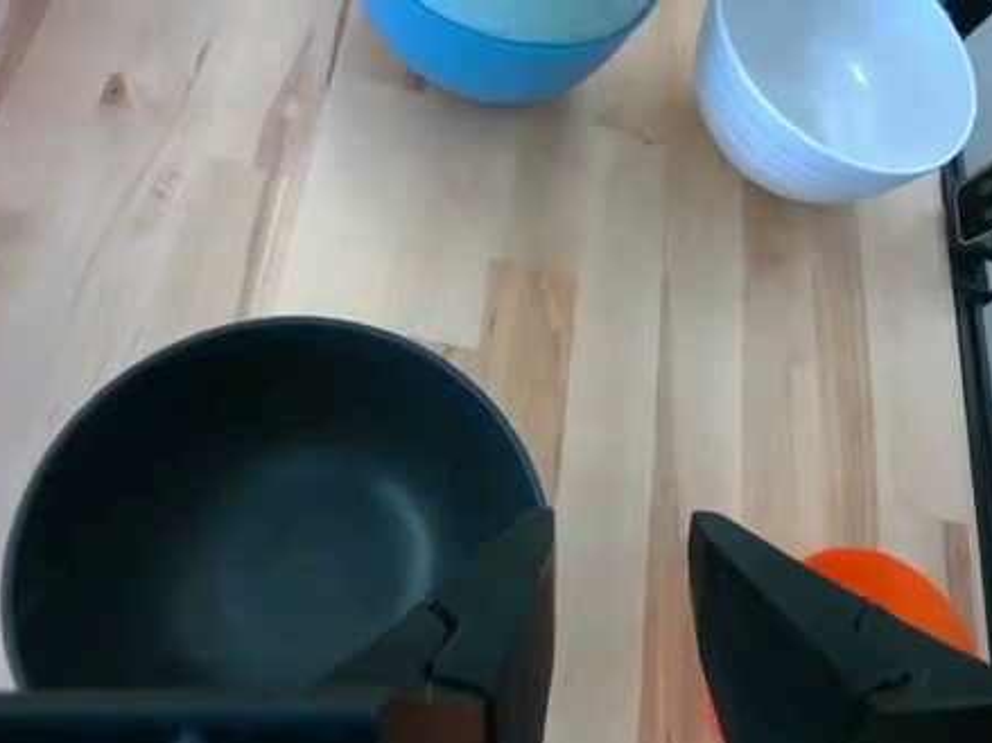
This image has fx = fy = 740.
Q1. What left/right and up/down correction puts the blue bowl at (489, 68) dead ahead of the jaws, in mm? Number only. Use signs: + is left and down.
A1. 40, -88

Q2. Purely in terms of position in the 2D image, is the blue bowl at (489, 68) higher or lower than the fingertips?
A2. higher

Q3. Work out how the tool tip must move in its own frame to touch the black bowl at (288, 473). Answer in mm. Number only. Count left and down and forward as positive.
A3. 107, 54, 142

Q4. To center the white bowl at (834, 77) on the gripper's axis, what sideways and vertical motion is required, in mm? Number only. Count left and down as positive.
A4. -148, -95

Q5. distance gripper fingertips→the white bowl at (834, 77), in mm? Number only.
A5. 404

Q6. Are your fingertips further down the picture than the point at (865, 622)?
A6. no

